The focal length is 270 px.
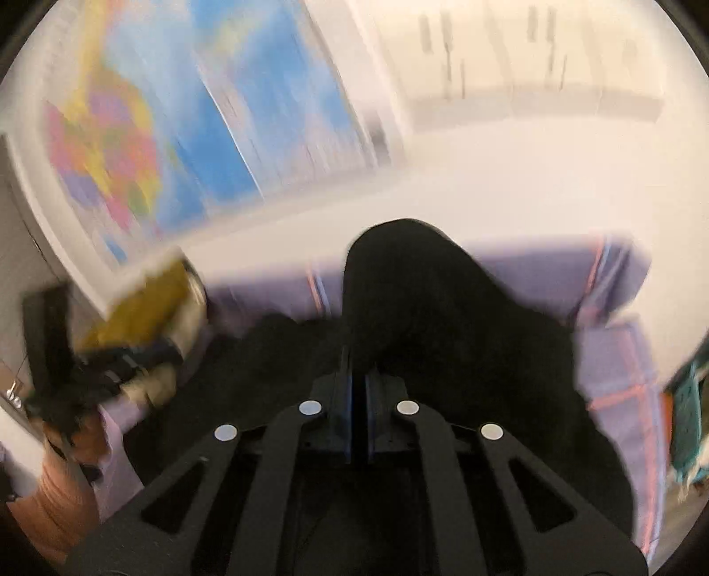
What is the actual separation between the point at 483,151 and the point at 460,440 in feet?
0.769

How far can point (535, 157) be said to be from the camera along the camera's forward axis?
188 millimetres

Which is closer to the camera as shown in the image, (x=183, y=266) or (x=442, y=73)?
(x=442, y=73)

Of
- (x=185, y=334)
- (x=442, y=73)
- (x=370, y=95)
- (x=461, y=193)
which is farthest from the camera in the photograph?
(x=185, y=334)

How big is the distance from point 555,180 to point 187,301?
56.1 centimetres

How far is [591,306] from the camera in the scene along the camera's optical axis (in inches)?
8.35

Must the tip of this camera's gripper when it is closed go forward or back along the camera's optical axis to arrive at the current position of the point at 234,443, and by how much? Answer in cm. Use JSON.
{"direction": "back", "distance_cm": 6.9}

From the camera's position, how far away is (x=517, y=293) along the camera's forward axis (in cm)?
26.2

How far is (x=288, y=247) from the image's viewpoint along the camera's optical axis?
0.361 metres

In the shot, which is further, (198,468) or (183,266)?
(183,266)

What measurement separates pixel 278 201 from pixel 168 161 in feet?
0.663

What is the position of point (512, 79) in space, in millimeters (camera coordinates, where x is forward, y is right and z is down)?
(148, 130, -172)

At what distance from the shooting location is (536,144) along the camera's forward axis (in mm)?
180

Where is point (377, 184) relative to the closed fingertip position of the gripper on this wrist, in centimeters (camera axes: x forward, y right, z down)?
(13.4, 2.2, -14.3)

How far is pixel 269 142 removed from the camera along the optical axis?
260 millimetres

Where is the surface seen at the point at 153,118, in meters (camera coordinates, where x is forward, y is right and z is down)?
(0.256, -0.288, -0.245)

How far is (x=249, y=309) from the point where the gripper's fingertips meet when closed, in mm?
351

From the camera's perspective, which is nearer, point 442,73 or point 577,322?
point 442,73

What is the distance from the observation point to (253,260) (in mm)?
399

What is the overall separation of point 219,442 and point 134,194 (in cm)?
54.6

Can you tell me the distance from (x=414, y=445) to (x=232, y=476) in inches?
1.91

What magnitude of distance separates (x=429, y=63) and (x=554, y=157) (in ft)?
0.455

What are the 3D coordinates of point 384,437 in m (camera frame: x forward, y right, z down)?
(0.068, 0.008, 0.041)

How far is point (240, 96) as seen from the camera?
224 mm

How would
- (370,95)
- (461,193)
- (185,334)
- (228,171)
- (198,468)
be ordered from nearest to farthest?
(198,468), (370,95), (461,193), (228,171), (185,334)

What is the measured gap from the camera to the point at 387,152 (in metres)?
0.236

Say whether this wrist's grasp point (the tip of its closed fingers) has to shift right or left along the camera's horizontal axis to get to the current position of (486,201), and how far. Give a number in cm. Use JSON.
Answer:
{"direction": "right", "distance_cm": 12.8}
